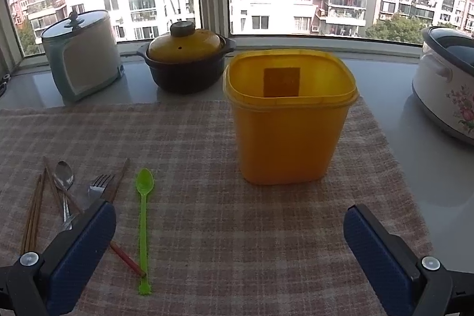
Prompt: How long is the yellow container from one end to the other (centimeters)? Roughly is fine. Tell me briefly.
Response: Maybe 17 centimeters.

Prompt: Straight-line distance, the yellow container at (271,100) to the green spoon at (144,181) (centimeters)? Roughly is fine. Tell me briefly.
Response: I get 21 centimeters.

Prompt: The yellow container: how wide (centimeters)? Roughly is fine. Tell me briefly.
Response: About 12 centimeters, judging by the image.

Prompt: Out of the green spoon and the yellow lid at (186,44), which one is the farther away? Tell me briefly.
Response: My answer is the yellow lid.

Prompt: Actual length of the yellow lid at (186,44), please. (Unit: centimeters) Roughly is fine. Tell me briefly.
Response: My estimate is 14 centimeters.

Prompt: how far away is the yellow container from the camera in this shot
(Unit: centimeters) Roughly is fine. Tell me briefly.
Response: The depth is 25 centimeters.

